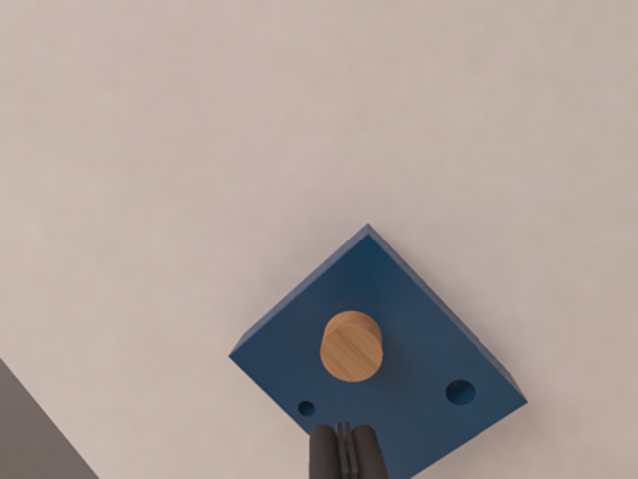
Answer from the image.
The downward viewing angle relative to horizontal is 75°.
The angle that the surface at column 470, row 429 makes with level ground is 0°.
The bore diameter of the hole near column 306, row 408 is 7 millimetres.
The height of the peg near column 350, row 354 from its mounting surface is 12 millimetres.
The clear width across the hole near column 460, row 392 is 11 millimetres.
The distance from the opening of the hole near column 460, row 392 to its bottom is 8 millimetres.
